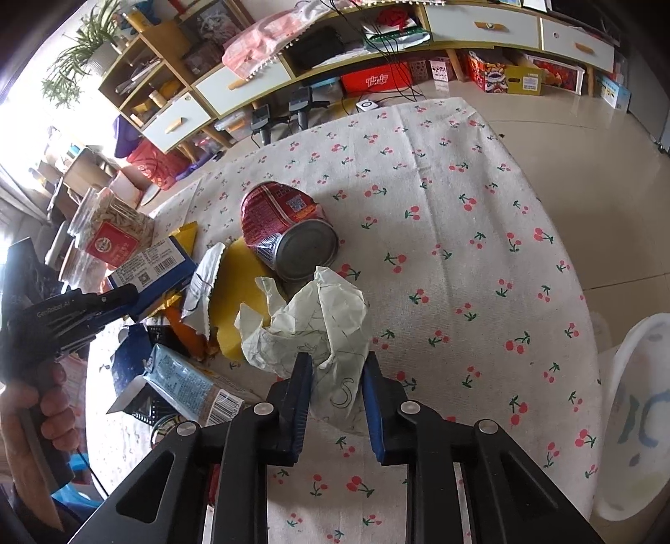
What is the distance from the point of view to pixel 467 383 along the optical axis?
5.83 inches

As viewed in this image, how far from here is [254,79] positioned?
0.68 metres

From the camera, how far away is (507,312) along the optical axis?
0.15 meters

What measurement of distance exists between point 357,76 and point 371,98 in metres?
0.12

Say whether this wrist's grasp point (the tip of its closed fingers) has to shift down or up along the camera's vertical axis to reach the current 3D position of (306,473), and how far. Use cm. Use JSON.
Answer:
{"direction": "down", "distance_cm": 10.0}

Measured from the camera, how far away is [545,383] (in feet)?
0.41

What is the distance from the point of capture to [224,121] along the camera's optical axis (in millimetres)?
861

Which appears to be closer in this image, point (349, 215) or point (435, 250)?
point (435, 250)

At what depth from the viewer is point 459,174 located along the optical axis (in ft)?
0.69

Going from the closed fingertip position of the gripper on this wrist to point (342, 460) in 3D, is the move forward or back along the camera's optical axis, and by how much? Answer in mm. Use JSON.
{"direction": "forward", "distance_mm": 29}

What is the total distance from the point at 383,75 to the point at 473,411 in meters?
1.09

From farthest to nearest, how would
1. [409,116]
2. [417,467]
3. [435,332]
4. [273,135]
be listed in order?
[273,135], [409,116], [435,332], [417,467]

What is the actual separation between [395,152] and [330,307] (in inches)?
8.67

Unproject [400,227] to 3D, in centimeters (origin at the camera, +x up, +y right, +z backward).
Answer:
(5.7, 5.4, -21.0)

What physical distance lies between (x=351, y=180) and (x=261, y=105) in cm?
93.2

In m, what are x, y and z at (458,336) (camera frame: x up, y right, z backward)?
(-0.029, 0.084, -0.162)

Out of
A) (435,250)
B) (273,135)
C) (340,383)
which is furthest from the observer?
(273,135)

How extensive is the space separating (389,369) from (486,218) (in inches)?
5.83

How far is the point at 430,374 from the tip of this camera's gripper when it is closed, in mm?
71

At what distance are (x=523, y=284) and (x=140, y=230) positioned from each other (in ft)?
1.61

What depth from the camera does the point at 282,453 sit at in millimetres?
62

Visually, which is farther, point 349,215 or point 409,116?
point 409,116

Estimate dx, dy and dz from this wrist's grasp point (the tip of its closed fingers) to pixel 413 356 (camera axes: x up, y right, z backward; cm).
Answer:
(-0.6, 5.2, -3.9)

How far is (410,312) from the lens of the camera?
181 millimetres

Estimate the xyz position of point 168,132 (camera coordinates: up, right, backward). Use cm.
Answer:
(73.8, -76.5, -81.6)

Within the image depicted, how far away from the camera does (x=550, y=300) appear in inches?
5.65

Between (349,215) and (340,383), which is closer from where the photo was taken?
(340,383)
